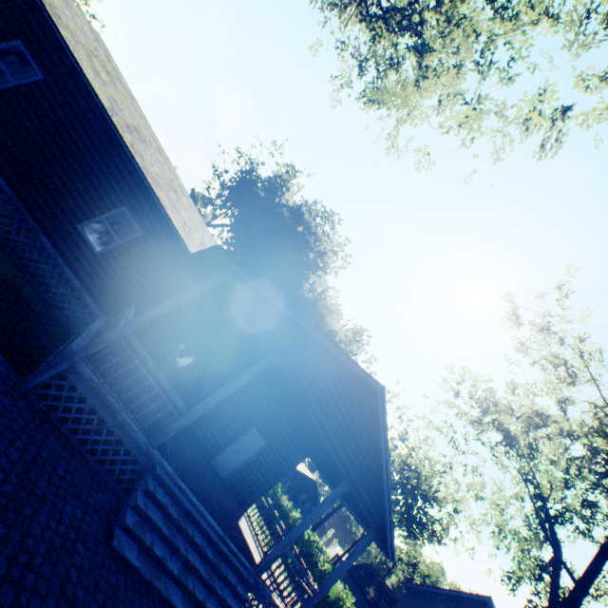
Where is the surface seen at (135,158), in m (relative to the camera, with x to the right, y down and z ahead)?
(-5.09, -4.40, 9.17)

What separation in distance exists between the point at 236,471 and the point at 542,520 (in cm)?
1875

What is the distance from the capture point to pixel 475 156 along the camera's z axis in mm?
12633

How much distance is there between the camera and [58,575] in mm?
4023

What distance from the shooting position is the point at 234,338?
12.5 metres

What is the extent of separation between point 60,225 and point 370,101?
14.8 m

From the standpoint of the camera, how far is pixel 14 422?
500 cm

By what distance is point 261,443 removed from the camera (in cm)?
1352

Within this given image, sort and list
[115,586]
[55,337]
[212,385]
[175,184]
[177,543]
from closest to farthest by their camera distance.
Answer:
[115,586] < [177,543] < [55,337] < [212,385] < [175,184]

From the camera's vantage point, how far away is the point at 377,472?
32.4ft

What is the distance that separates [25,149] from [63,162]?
0.92m

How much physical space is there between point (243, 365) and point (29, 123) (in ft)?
34.1

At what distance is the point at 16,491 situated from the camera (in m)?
4.21

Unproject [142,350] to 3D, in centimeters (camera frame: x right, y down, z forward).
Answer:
(-346, 99, 653)

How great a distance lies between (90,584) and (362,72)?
19.1 meters

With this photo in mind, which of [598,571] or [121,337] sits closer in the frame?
[121,337]

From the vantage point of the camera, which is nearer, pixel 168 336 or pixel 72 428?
pixel 72 428

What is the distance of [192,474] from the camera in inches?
348

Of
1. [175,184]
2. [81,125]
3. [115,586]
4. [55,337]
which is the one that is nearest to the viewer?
[115,586]

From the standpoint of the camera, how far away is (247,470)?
43.8 feet

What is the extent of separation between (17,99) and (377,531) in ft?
57.4

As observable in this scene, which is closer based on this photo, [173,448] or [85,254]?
[173,448]

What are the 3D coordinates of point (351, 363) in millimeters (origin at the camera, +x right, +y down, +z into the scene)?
(1302, 1643, 8414)
